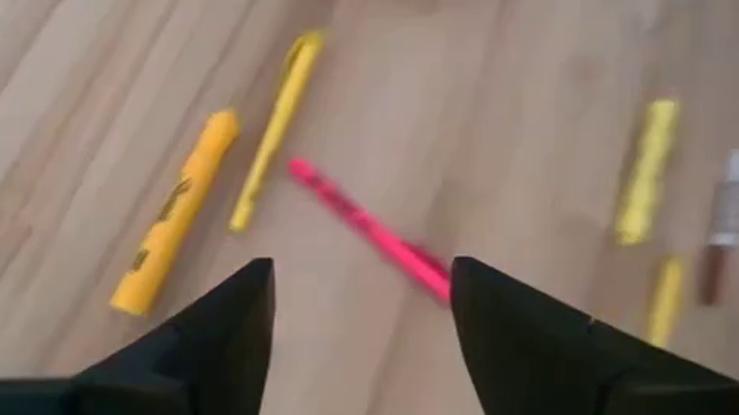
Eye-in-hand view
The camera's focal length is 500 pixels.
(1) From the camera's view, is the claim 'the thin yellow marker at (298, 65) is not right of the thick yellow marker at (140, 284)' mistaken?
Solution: yes
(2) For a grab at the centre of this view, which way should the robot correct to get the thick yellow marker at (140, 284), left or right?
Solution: left
